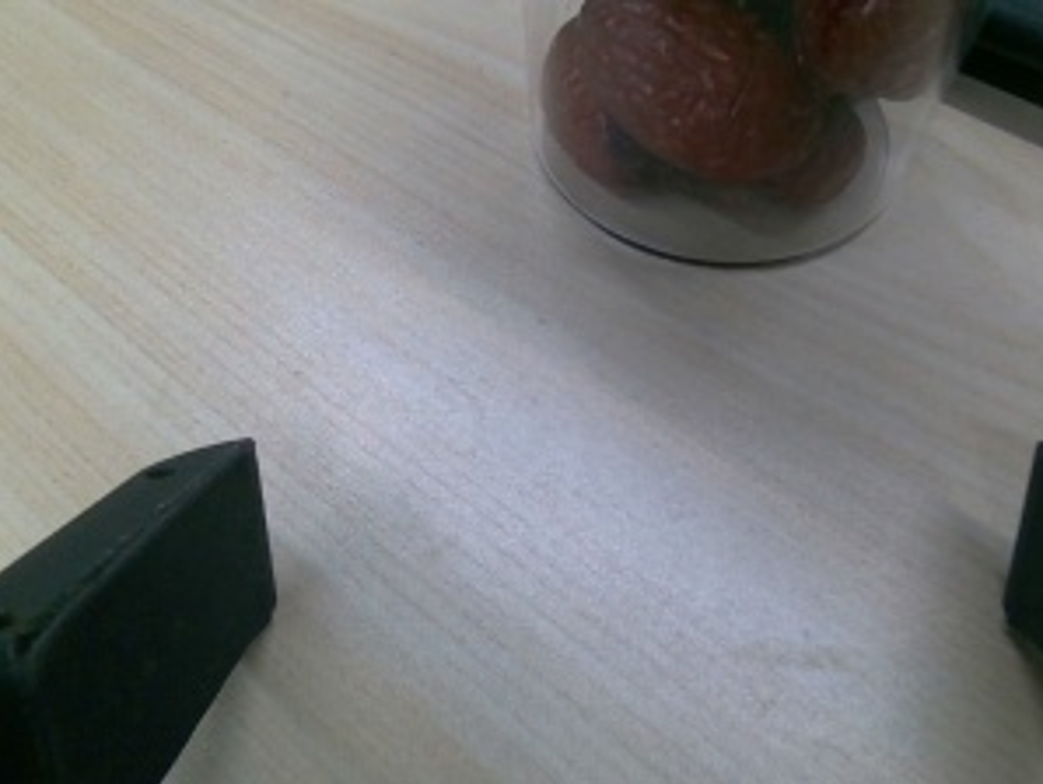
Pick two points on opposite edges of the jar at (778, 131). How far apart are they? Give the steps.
Real span ≈ 5.6 cm
Endpoints: (540, 131), (918, 131)
Span in the image = 918 - 540 = 378 px
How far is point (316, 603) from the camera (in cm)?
9.7
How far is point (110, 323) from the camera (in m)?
0.116
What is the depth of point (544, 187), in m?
0.129
